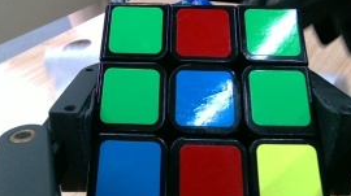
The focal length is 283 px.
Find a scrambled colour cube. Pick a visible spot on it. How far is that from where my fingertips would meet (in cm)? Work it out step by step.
Where the fingertips would meet: pixel (189, 82), depth ≈ 11.2 cm
Scrambled colour cube: pixel (205, 110), depth ≈ 7.5 cm
Ahead = object depth − fingertip depth = 7.5 − 11.2 = -3.7 cm
Right of the fingertips ≈ 0.1 cm
Down from the fingertips ≈ 0.7 cm
Distance = √(ahead² + right² + down²) = √((-3.7)² + 0.1² + 0.7²) = 3.8 cm
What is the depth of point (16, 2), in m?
1.499
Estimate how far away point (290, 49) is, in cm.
8.2
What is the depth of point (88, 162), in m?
0.070
